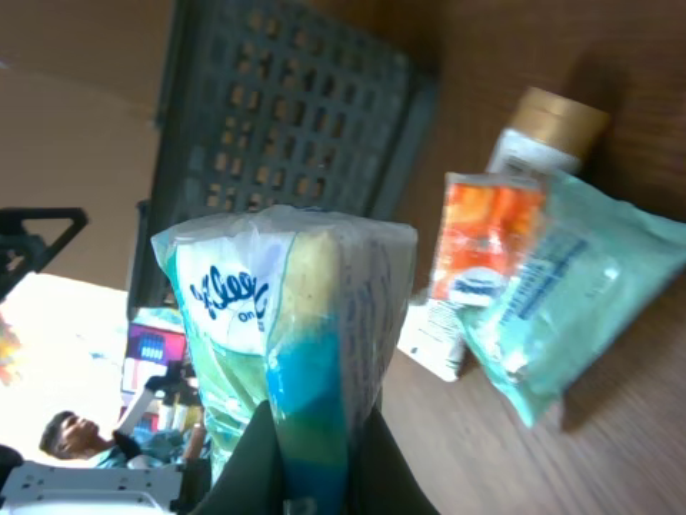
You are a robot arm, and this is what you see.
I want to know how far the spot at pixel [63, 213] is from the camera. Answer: Depth: 40.7 centimetres.
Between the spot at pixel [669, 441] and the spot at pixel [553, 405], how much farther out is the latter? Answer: It's 6.4 centimetres deeper.
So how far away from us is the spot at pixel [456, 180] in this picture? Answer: I'd estimate 26.0 centimetres.
